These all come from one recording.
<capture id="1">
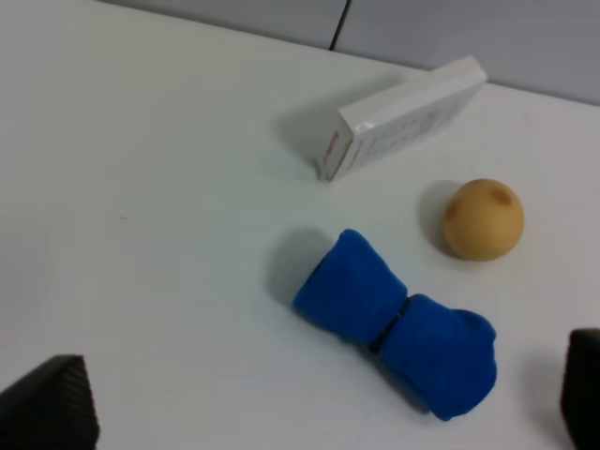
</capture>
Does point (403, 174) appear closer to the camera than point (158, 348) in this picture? no
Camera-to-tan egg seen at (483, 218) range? 44.5 centimetres
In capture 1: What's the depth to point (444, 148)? 53.9 centimetres
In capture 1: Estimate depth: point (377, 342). 40.4 centimetres
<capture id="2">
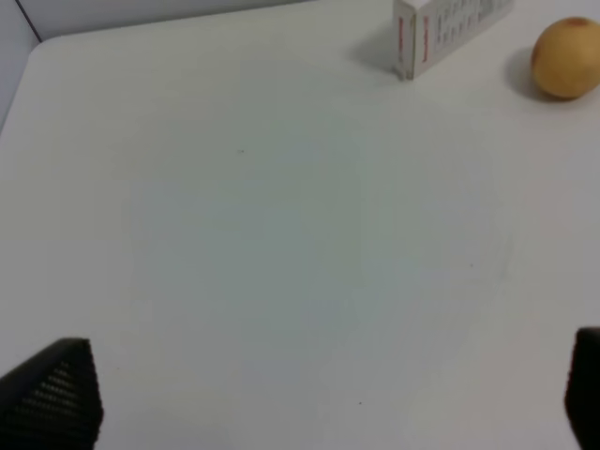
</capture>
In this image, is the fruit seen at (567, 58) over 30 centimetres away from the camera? yes
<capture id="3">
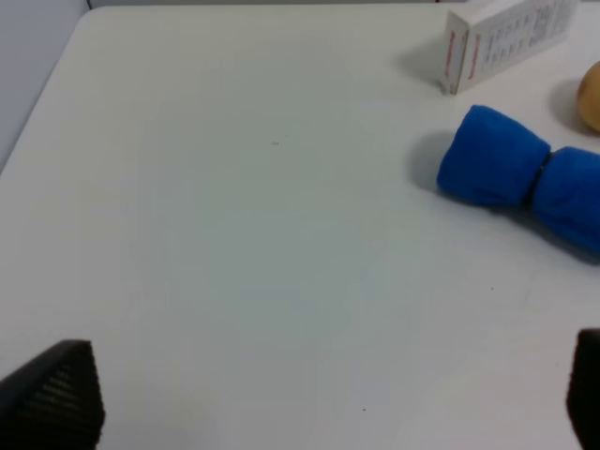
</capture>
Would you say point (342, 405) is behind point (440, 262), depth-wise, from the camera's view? no
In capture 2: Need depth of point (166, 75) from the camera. 58.4 centimetres
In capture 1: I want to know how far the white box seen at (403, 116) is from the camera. 44.4 centimetres
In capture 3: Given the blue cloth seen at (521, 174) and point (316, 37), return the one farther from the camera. point (316, 37)
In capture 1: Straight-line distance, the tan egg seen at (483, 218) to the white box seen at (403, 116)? 10.1 centimetres
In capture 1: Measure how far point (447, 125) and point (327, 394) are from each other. 27.5 centimetres
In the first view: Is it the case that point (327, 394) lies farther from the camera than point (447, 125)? no
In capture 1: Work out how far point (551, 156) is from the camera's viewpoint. 57.2 centimetres
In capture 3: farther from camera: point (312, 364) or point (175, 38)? point (175, 38)
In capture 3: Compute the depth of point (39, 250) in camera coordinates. 43.2 centimetres
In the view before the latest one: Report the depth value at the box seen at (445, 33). 53.1 centimetres
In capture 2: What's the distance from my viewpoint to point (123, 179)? 49.3 centimetres
